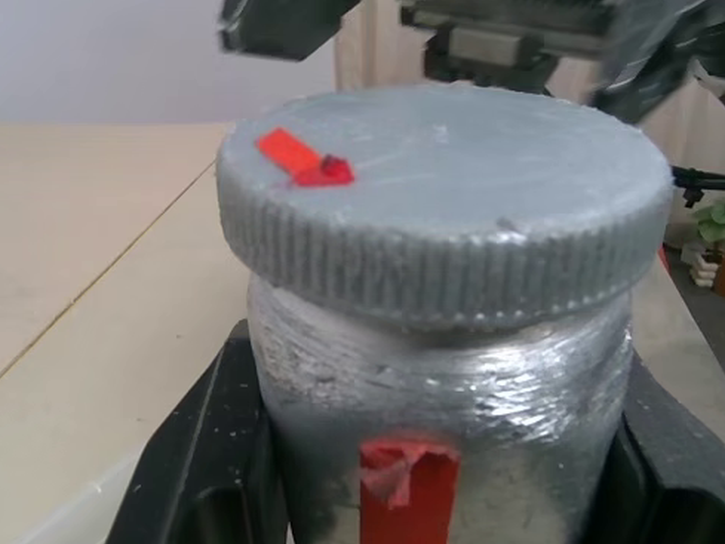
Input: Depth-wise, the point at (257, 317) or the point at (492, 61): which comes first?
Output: Of the point at (492, 61) and the point at (257, 317), the one nearer the lens is the point at (257, 317).
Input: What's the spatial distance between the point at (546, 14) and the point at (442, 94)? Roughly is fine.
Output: In the real scene, the point at (546, 14) and the point at (442, 94) are separated by 72 millimeters, point to point.
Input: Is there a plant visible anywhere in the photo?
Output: Yes, some green leaves of a plant can be seen at the right edge.
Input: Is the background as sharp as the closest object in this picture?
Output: No, the background, especially the dark equipment at the top, looks blurrier than the nearest object.
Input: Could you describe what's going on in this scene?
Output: A silvery jar with a grey ribbed lid and bits of red tape sits between the dark jaws of a gripper, filling much of the view. Behind it are a pale tabletop, some blurry dark mechanical equipment and a light-coloured curtain. A green plant is partly visible at the right edge.
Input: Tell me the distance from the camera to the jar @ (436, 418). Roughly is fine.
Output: The depth of the jar @ (436, 418) is 55 millimeters.
